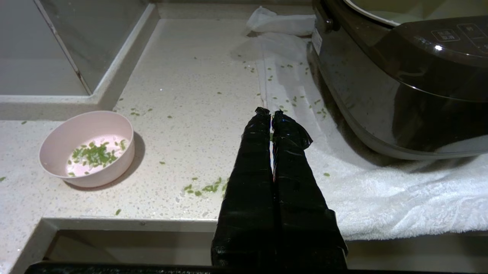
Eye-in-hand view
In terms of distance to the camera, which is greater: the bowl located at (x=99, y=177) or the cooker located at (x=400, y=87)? The bowl, it's more distant.
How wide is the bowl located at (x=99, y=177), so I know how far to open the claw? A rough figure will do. About 12 cm, judging by the image.
